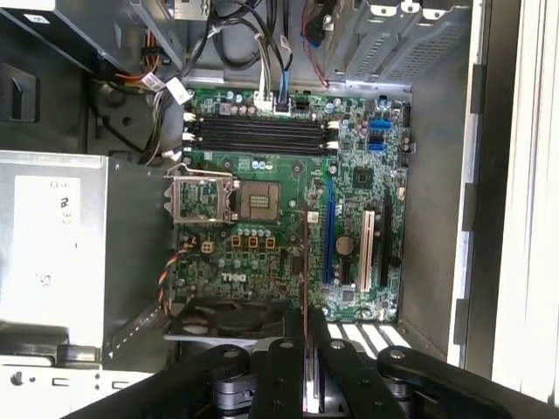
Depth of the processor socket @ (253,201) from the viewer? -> Approximately 37.2 cm.
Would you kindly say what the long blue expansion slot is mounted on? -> The long blue slot is mounted on the green circuit board.
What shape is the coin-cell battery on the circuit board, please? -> Round, like a coin.
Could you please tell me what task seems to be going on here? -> A robot gripper seems to be working on the inside of an opened desktop computer.
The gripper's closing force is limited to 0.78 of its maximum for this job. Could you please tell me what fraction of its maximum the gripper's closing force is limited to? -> The gripper's closing force is limited to 0.78 of its maximum.
